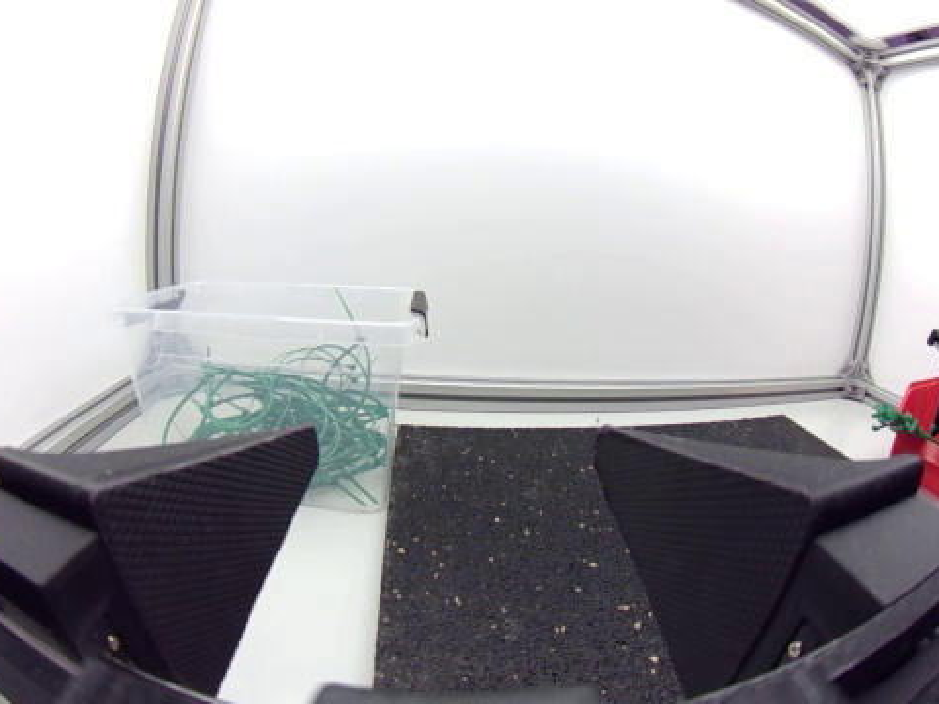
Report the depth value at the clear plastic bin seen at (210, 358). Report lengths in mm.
309 millimetres.
